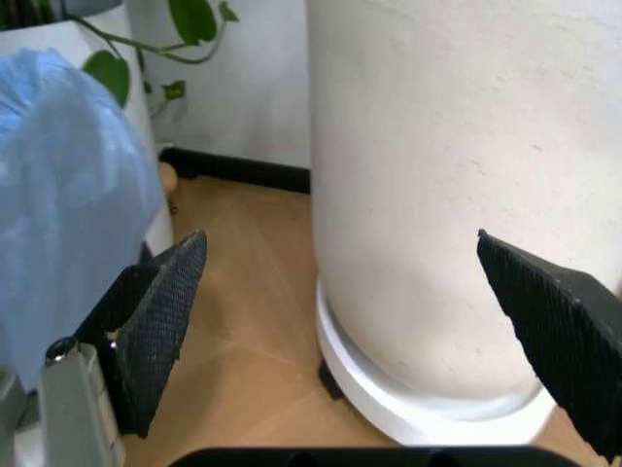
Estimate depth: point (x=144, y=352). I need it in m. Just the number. 0.080
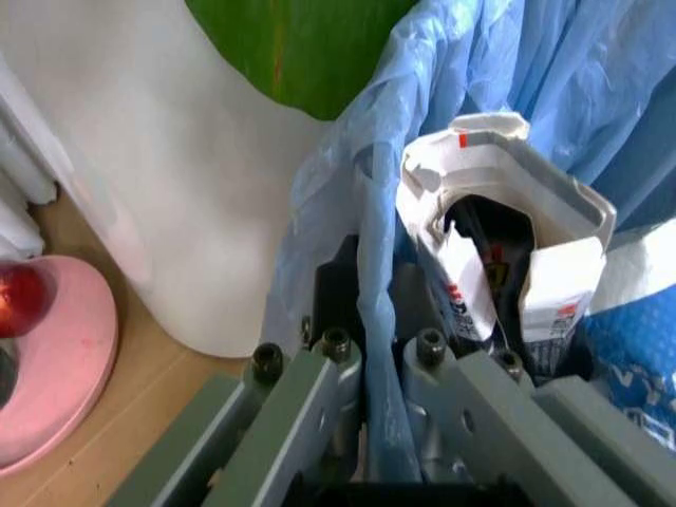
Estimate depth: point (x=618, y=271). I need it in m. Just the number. 0.127
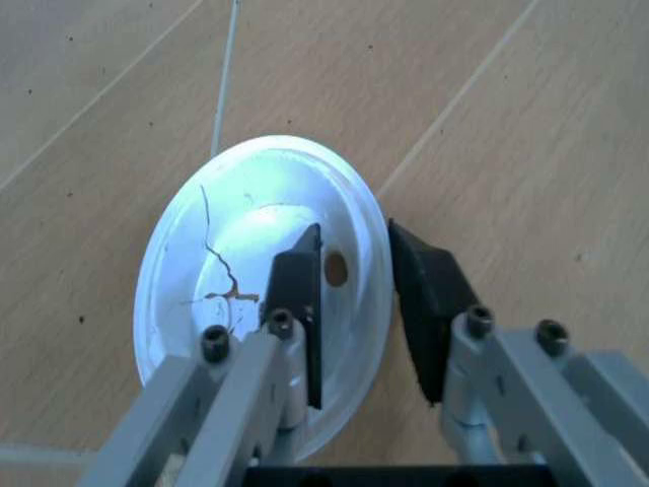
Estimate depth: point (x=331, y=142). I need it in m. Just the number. 0.163
